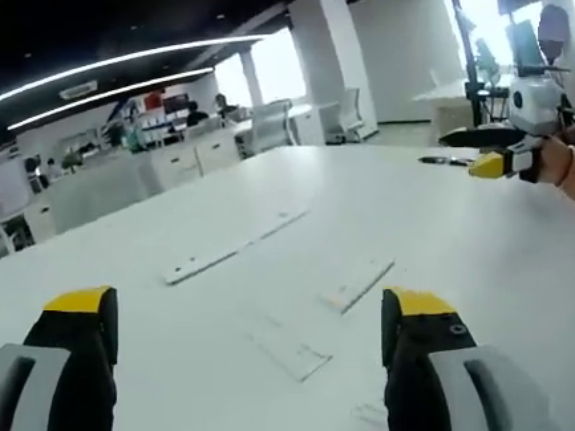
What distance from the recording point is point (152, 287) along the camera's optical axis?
1.410 feet

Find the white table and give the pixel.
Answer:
(501, 263)

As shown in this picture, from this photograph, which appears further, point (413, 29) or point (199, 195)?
point (413, 29)

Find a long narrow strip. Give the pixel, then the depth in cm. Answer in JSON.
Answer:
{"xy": [233, 247], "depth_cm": 49.4}

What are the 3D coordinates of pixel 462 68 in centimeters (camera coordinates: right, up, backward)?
(279.3, 206.7, -320.3)

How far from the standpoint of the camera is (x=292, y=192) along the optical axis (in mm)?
689

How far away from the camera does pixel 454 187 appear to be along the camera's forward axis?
0.484 m

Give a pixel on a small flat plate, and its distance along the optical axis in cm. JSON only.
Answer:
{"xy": [291, 357], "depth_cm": 27.4}

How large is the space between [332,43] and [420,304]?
4438 mm

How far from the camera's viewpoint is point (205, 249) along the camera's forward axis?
0.505m

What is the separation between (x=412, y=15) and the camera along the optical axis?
132.29 inches

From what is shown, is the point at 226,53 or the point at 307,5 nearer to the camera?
the point at 307,5

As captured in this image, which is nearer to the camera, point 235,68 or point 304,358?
point 304,358

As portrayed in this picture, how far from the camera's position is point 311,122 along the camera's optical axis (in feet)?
11.338

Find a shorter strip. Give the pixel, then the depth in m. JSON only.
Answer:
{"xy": [359, 287], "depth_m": 0.331}

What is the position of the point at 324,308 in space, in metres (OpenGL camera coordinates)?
(0.046, -0.111, -0.319)

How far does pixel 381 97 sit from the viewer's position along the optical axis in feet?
15.052

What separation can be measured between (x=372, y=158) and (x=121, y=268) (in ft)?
2.362

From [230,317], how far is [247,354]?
6.9cm

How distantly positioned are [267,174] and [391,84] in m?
4.484

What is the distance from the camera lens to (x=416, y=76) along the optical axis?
3.889 metres
